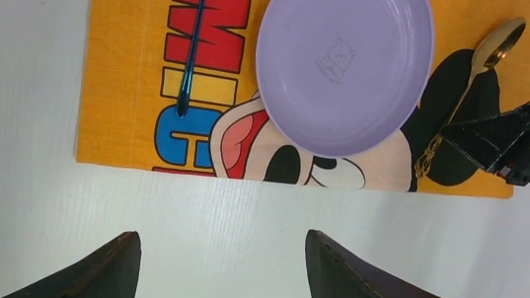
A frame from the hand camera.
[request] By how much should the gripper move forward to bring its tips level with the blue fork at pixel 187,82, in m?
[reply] 0.226 metres
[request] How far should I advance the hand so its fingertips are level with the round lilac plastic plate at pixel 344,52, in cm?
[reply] 28.2 centimetres
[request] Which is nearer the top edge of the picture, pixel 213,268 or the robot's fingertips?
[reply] the robot's fingertips
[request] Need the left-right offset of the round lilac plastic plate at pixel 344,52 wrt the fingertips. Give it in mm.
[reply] 126 millimetres to the right
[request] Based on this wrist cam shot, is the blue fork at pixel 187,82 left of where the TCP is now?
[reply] yes
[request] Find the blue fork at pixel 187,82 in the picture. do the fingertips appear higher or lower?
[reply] lower
